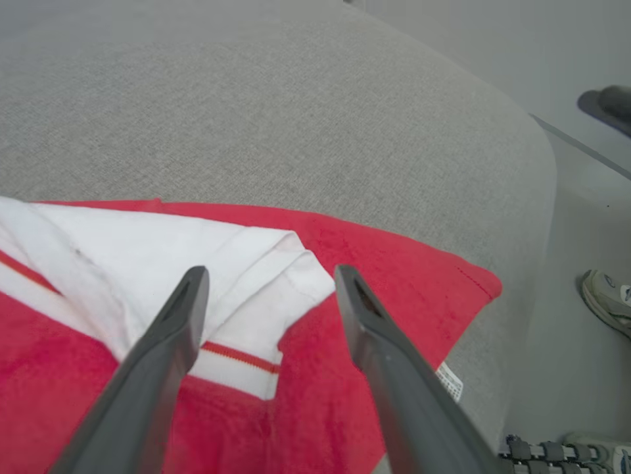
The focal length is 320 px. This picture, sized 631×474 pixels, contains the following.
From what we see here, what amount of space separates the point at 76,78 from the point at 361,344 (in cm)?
27.3

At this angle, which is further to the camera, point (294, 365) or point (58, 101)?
point (58, 101)

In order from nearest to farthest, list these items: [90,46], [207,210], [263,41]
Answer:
[207,210]
[90,46]
[263,41]

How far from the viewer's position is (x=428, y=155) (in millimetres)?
281

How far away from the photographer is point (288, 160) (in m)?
0.227

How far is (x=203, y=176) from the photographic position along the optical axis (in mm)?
199

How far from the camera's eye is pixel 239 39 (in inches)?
11.63

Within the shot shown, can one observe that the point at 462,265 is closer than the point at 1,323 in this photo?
No

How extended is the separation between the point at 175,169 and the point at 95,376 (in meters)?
0.127

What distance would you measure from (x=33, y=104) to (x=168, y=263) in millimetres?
177

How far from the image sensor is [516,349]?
229mm

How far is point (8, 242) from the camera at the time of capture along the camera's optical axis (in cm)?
11.2

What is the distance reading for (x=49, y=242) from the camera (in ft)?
0.374

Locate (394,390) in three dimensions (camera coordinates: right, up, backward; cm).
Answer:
(1.6, -3.2, -6.7)

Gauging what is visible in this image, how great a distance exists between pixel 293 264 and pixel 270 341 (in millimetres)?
36

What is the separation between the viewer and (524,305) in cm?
24.9

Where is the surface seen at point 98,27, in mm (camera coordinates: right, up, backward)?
(-189, 183, -261)

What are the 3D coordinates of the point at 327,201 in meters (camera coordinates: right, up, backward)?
(0.007, 0.024, -0.220)

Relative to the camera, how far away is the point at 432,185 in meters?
0.264

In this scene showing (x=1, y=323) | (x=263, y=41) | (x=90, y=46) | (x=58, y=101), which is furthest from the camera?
(x=263, y=41)

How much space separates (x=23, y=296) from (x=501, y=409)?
0.858ft

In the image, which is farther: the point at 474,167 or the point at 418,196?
the point at 474,167

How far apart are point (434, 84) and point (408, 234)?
0.199 metres
